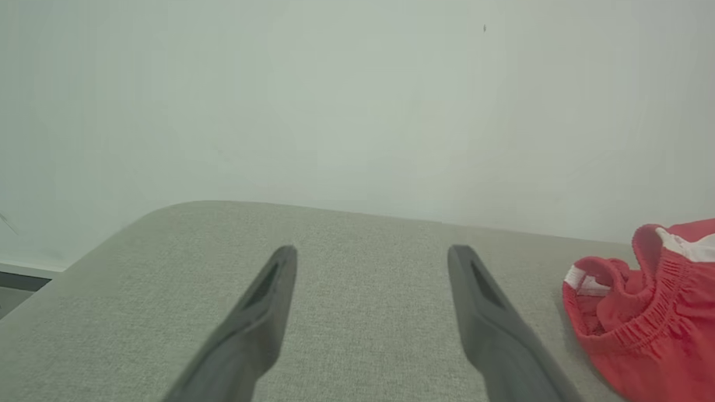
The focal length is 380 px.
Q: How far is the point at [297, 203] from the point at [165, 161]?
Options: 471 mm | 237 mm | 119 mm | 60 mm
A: 237 mm
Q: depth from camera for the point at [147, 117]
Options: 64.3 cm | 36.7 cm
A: 64.3 cm
